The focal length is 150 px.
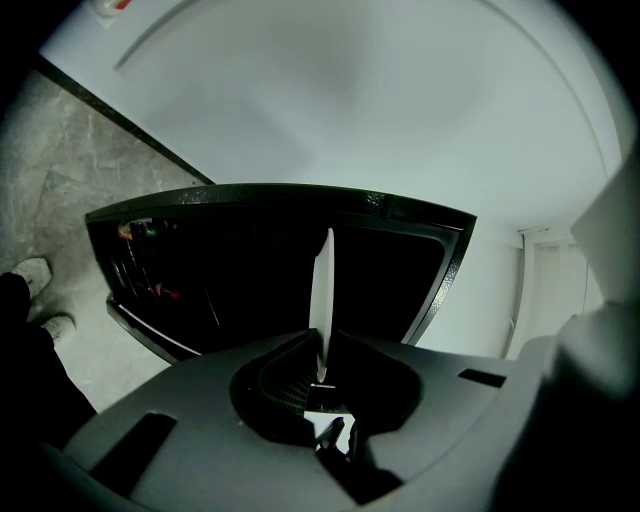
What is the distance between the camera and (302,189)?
0.128 metres

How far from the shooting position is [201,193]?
137 millimetres

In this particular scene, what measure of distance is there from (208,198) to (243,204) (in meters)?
0.049

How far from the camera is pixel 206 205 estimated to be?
0.145 metres

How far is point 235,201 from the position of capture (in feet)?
0.456

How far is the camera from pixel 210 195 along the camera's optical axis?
0.138m

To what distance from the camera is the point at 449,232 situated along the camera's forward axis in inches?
4.98

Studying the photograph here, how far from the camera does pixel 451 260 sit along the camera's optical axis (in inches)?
5.35

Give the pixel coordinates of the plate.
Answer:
(322, 290)

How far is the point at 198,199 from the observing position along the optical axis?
0.464 feet

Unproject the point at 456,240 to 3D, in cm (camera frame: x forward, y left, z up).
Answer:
(12.8, -14.1, 1.5)

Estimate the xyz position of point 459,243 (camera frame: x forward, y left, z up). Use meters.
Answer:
(0.129, -0.146, 0.012)
